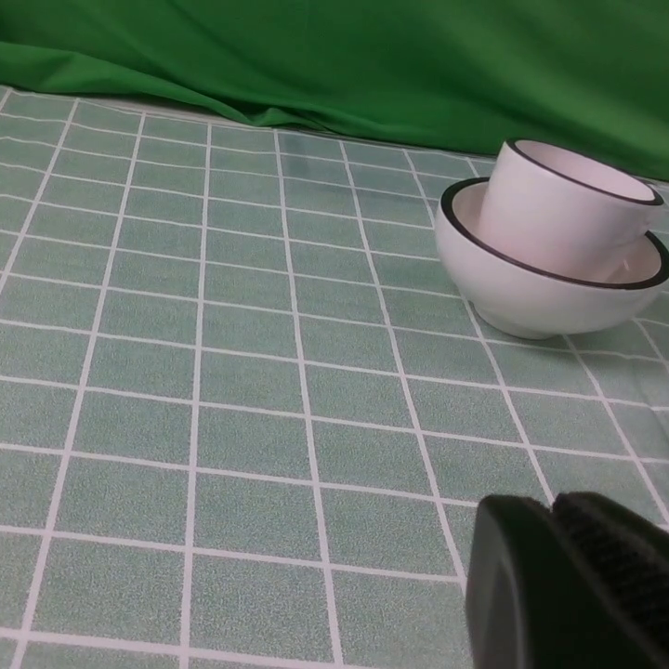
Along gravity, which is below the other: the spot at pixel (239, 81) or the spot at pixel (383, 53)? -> the spot at pixel (239, 81)
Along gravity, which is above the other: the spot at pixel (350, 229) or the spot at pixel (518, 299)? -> the spot at pixel (518, 299)
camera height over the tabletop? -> 22.1 centimeters
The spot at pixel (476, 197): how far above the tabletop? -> 5.1 centimeters
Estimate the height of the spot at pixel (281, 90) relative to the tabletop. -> 2.2 centimeters
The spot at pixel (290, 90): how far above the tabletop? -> 2.3 centimeters
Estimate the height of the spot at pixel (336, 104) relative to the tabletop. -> 1.9 centimeters
